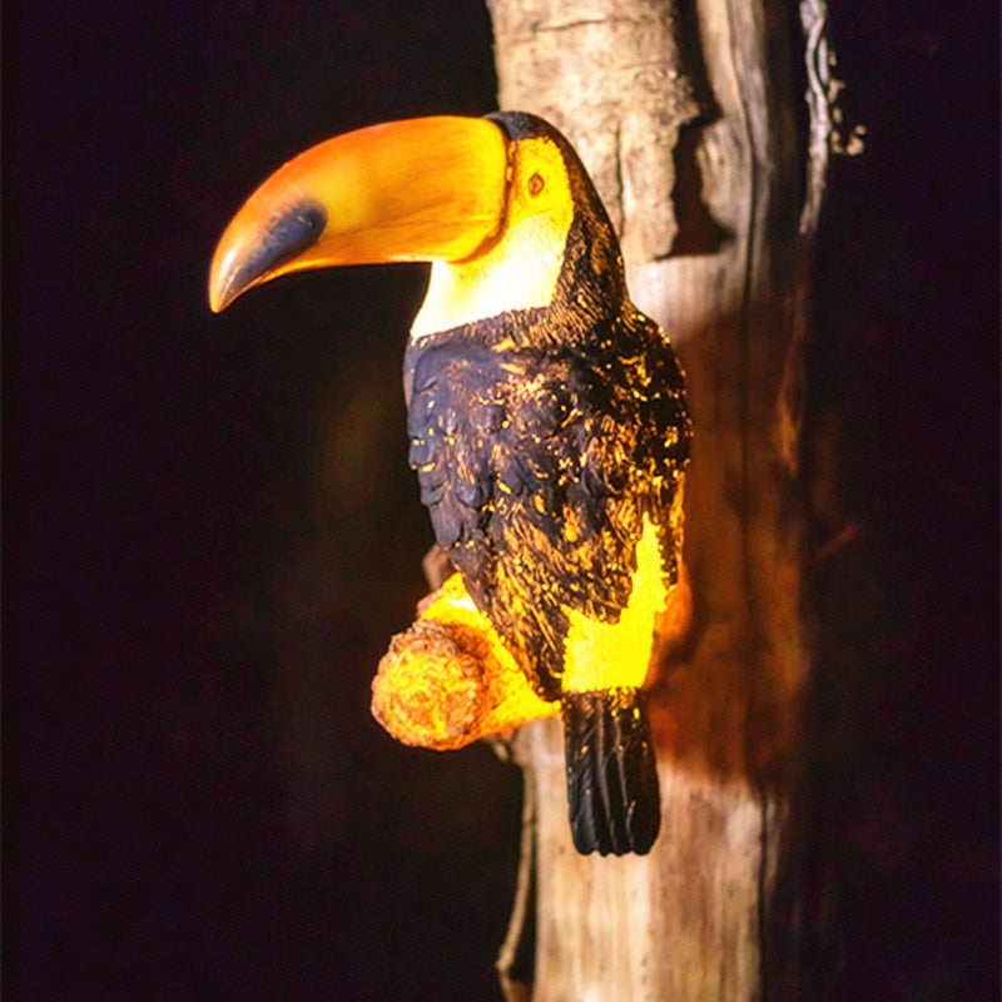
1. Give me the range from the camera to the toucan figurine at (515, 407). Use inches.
33.4 inches.
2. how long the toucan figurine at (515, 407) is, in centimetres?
34.0 centimetres.
